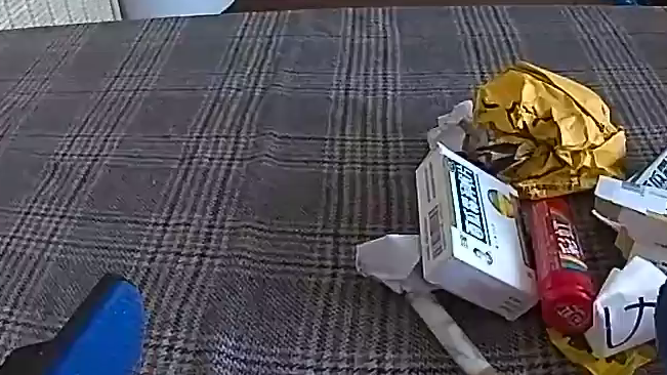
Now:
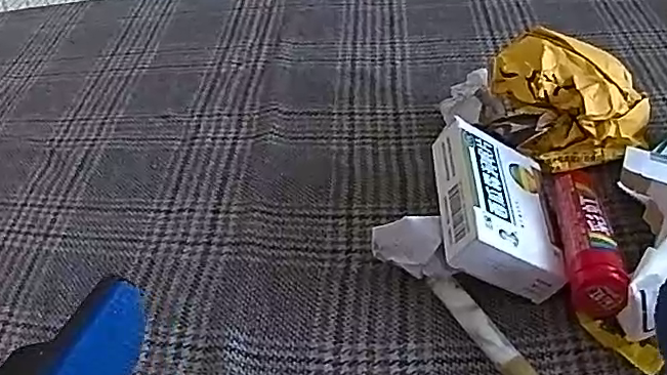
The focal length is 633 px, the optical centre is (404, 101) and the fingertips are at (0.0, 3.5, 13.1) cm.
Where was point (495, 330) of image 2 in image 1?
[468, 343]
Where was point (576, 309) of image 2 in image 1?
[546, 326]
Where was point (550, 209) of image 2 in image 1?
[525, 233]
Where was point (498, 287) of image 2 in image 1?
[473, 303]
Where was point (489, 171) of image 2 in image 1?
[467, 195]
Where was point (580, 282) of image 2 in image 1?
[550, 300]
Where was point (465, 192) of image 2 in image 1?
[444, 213]
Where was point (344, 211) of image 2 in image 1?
[332, 230]
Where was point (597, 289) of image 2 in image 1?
[566, 307]
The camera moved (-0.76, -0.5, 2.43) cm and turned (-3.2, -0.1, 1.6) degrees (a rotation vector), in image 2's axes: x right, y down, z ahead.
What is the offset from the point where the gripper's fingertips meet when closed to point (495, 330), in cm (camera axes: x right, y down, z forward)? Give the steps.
In image 1: (468, 343)
Lens distortion: too large to triangulate
Depth ≈ 30.1 cm
Right of the camera ≈ 4.5 cm
Down from the camera ≈ 11.5 cm
Offset = (right, down, depth) - fingertips = (4.5, 11.5, 30.1) - (0.0, 3.5, 13.1) = (4.5, 8.0, 17.0) cm
Would the fingertips close on that exact spot? no
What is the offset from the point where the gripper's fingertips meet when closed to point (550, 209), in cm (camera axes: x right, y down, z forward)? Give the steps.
In image 1: (525, 233)
Lens distortion: small
With the camera's turn undone = (525, 233) rotated by (3.2, 0.1, -1.6) degrees = (528, 193)
Shift in x = 528 - 550 = -22 px
Pixels from centre = 528 - 404 = 124 px
Depth = (focal length · move right - pixels from centre · move ahead) / shift = (633 · (-0.76) - 124 · 2.43) / (-22) = (-481.08 - 301.32) / (-22) = -782.4 / (-22) = 35.6 cm
Right of the camera ≈ 8.4 cm
Down from the camera ≈ 6.3 cm
Offset = (right, down, depth) - fingertips = (8.4, 6.3, 35.6) - (0.0, 3.5, 13.1) = (8.4, 2.8, 22.5) cm
Would the fingertips close on that exact spot? no
